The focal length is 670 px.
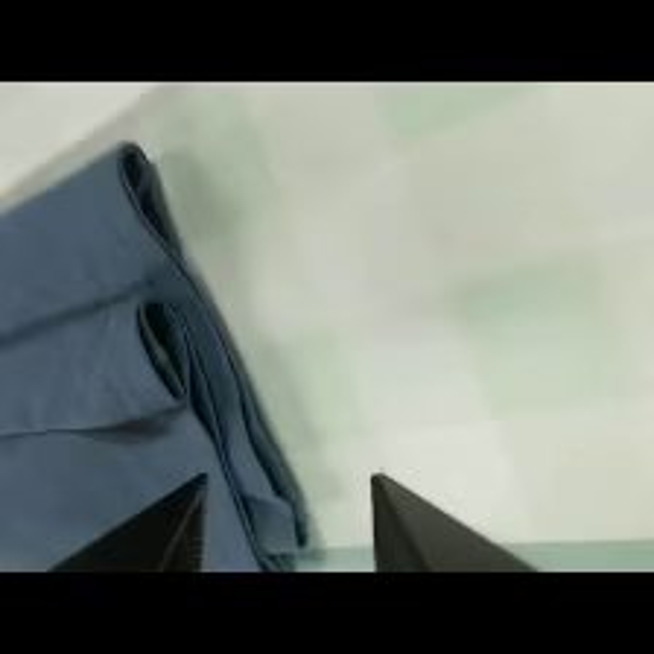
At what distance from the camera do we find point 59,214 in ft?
0.84

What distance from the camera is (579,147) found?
0.16 meters

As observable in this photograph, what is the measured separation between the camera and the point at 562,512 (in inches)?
7.80

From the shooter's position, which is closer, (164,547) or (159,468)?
(164,547)

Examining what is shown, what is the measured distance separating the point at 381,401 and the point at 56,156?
0.517 ft

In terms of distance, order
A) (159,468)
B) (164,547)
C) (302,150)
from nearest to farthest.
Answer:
(164,547)
(302,150)
(159,468)

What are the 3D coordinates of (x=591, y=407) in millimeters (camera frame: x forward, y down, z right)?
(183, 12, 84)

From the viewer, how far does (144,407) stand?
0.27 meters

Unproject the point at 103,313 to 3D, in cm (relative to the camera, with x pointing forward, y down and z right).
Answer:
(26.8, -2.0, -7.2)

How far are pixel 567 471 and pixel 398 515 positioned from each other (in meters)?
0.06

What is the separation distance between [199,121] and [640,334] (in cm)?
14.6

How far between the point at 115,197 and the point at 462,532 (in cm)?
16.8

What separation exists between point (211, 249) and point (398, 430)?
0.09 meters

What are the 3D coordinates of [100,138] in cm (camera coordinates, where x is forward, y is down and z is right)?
(24.5, -8.2, -6.7)

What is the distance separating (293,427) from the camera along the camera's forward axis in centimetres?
24.4

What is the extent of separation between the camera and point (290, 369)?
236 millimetres

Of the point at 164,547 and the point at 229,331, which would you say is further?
the point at 229,331

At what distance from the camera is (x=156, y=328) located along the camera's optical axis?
0.846 ft

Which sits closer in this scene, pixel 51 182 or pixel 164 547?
pixel 164 547

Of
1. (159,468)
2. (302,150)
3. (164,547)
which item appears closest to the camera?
(164,547)

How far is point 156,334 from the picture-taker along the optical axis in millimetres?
258

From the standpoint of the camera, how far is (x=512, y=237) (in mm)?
178

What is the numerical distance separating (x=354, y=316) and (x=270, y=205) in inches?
1.77
